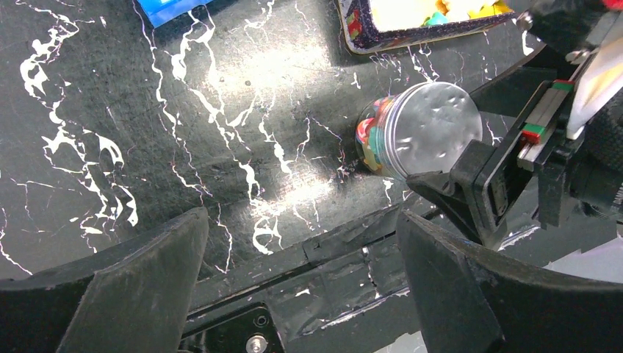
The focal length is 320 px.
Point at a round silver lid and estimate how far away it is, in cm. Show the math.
Pixel: (433, 129)
Edges: (397, 162), (468, 94)
Size in the image = sqrt((468 - 397)^2 + (162 - 94)^2) = 98 px
Actual size: about 8.1 cm
Distance from the camera = focal length * actual size / size in the image = 320 * 8.1 / 98 = 26.4 cm
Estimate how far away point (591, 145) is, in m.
0.14
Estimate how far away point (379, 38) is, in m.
0.26
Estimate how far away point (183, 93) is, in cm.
26.9
